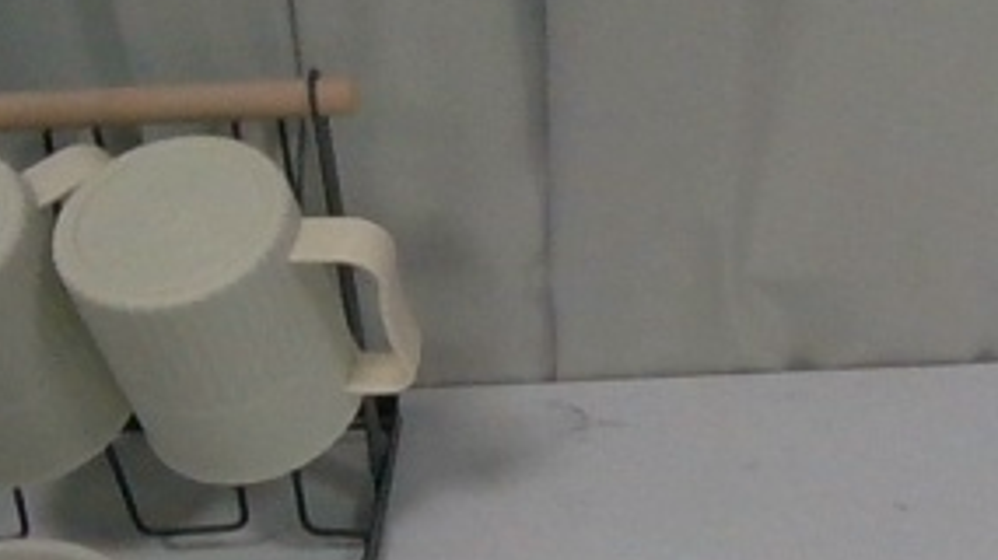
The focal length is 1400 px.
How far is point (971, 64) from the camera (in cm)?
56.5
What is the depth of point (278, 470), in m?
0.50
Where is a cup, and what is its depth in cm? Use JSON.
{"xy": [194, 264], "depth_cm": 42.8}
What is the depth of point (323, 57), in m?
0.54
